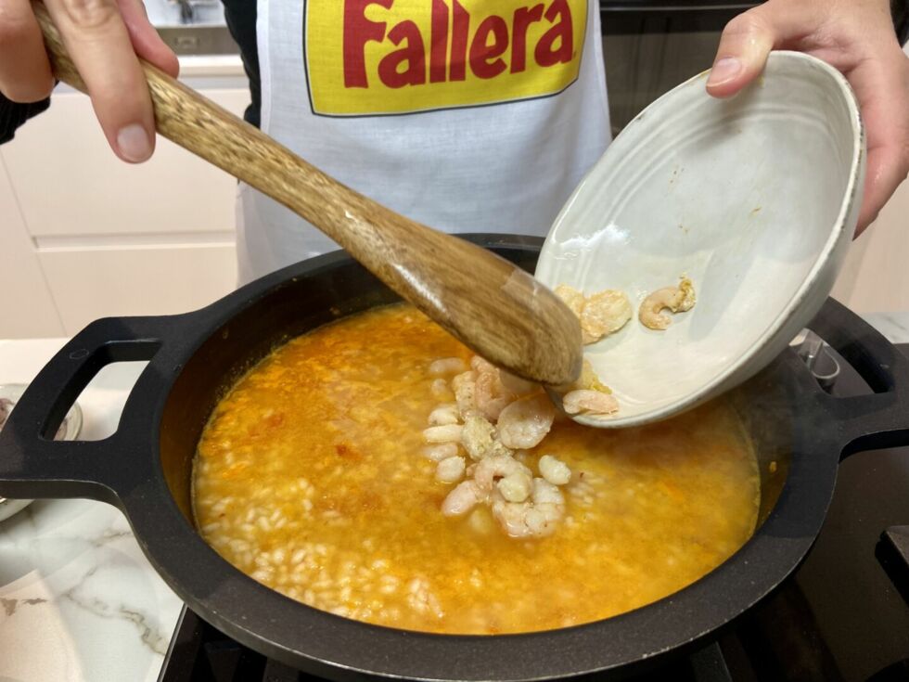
Depth reading at the pile of shrimp at pixel x=501, y=444, in m? -> 0.530
Depth reading at the peeled shrimp at pixel x=531, y=511, in m? -> 0.503
Depth reading at the white ceramic bowl, in m? -> 0.533
Depth reading at the spot at x=701, y=188, in m? -> 0.537
